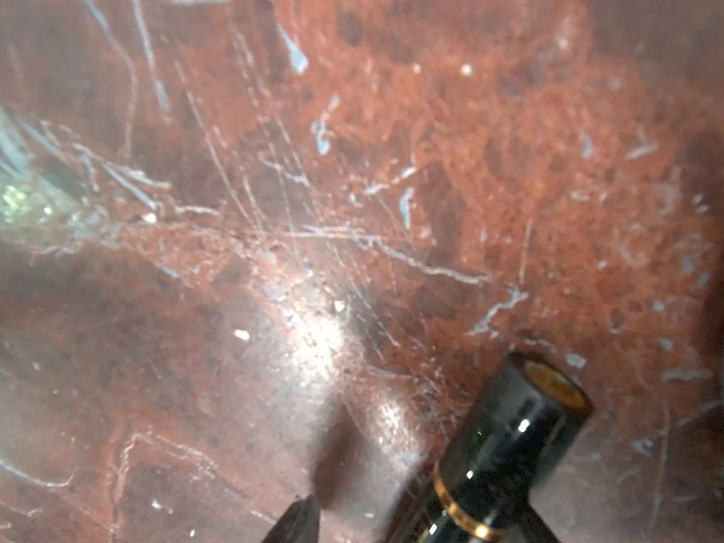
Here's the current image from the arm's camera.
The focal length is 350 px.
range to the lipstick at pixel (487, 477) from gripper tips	4 centimetres
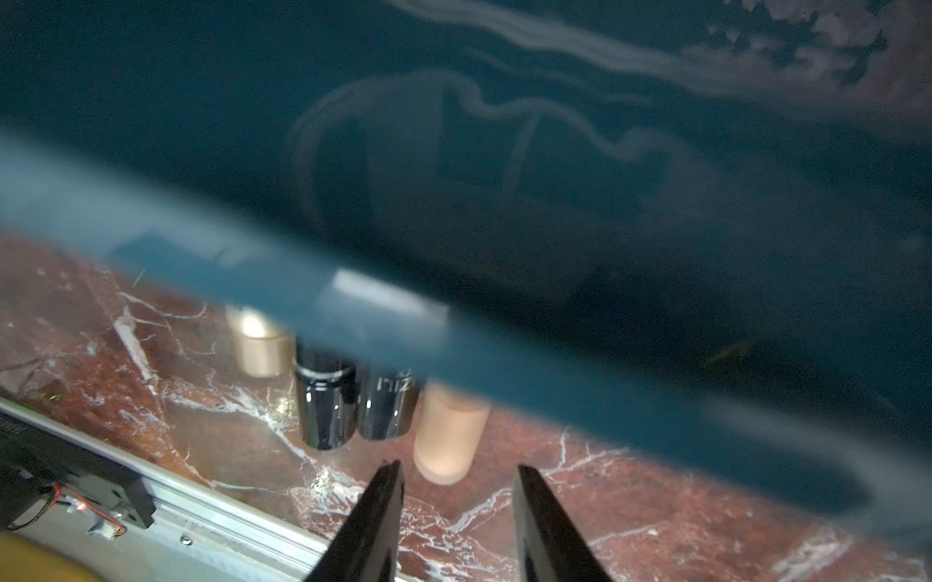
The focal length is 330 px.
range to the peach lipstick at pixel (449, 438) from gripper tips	1 centimetre
